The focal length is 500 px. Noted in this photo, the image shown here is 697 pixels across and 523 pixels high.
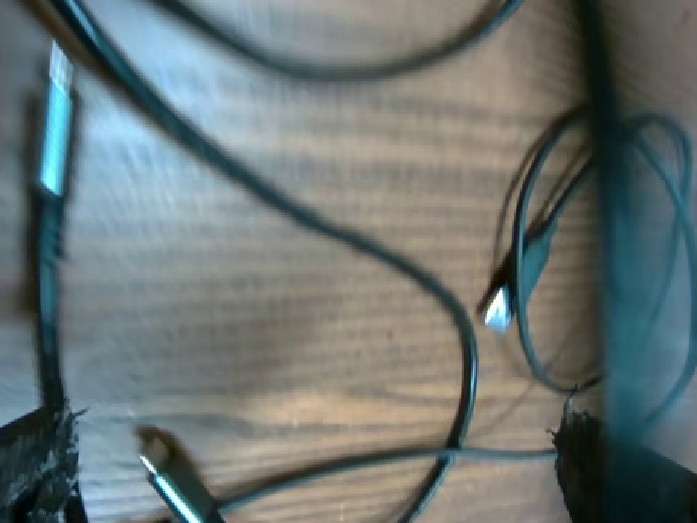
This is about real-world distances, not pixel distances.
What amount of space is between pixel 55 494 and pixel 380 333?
0.369 feet

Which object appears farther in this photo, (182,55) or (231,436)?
(231,436)

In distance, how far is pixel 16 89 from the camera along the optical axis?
0.324 ft

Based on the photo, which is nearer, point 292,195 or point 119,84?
point 119,84

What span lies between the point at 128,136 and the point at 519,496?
0.259m

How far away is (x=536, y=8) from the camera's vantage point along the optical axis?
18.2 centimetres

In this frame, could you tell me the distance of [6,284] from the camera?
4.19 inches

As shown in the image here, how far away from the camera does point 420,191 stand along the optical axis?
0.171 metres

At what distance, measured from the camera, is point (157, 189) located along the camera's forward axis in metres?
0.121

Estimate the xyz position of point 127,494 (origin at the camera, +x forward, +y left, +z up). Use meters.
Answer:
(0.136, 0.062, -0.066)

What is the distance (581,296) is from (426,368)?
0.104 meters

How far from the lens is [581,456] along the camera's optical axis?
0.090m

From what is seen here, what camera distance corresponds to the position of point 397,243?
0.560 ft

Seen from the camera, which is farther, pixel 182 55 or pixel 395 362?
pixel 395 362

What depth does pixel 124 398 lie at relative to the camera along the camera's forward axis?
12.9cm

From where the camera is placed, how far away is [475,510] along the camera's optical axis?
0.802ft

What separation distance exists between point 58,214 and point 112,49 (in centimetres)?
3.9

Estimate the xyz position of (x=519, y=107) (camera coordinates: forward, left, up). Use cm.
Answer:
(19.0, -6.4, 5.8)

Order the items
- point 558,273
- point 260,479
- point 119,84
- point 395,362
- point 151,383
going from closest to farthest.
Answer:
point 119,84 → point 151,383 → point 260,479 → point 395,362 → point 558,273

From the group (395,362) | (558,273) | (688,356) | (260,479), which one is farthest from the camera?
(688,356)

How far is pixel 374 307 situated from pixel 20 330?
0.343ft

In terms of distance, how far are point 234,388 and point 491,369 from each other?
12.3cm

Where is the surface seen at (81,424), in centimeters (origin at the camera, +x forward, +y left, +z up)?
(12.4, 6.9, -4.2)
